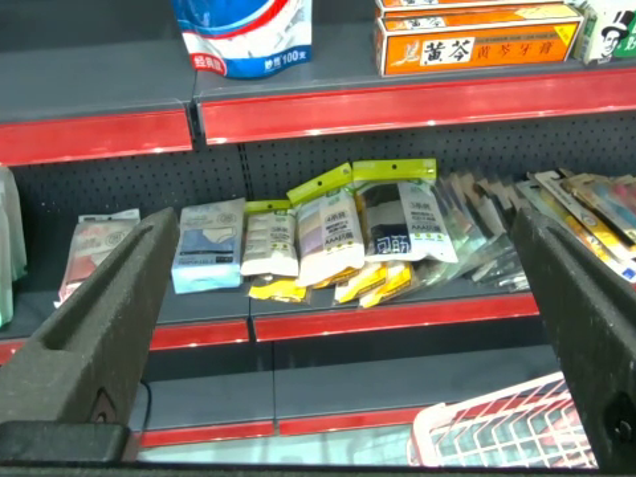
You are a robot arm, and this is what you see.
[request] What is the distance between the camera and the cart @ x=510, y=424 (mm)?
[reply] 937
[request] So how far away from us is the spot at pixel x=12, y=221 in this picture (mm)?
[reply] 776
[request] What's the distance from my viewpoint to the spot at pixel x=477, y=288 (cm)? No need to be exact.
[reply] 72
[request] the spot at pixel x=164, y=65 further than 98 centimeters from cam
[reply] No.
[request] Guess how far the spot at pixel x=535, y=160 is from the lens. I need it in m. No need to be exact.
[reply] 0.91
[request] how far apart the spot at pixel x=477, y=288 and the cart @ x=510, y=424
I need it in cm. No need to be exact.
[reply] 41
